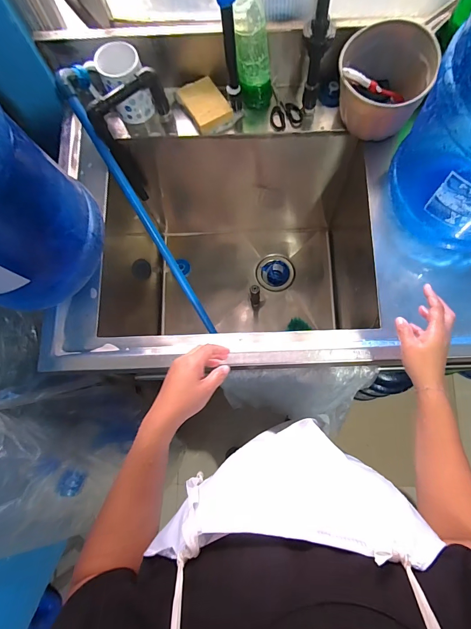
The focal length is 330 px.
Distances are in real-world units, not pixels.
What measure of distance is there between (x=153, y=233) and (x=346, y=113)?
1.515 feet

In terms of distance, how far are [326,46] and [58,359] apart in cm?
70.8

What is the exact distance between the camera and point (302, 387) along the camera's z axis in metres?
0.869

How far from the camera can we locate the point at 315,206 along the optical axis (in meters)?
1.039

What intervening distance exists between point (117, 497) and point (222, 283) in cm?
73.3

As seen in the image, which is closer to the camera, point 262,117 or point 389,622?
point 389,622

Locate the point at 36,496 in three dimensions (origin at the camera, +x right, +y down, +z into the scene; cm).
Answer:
(-41.2, 38.6, 67.6)

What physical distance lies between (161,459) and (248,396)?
23.72 inches

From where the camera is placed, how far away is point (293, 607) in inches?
6.91

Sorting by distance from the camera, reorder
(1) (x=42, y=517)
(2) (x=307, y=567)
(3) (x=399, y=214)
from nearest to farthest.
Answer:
(2) (x=307, y=567), (3) (x=399, y=214), (1) (x=42, y=517)

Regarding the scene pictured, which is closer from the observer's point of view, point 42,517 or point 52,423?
point 42,517

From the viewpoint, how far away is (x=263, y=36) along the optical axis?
630mm

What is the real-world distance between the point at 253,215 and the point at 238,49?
0.459 metres

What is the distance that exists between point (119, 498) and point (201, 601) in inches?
8.49

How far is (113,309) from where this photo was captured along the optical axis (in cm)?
98.2

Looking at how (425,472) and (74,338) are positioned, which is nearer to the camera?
(425,472)

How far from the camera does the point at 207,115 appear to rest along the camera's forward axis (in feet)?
2.385

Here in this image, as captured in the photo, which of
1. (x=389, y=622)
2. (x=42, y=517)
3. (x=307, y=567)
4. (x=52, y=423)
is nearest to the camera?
(x=389, y=622)

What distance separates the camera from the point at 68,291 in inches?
24.92

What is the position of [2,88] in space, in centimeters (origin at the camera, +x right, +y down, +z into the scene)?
(-49.2, -47.1, 82.6)

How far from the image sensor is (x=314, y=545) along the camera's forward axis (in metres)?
0.216

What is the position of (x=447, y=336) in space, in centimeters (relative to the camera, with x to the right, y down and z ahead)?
(31.4, 3.5, 45.2)

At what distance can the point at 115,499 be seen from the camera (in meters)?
0.376
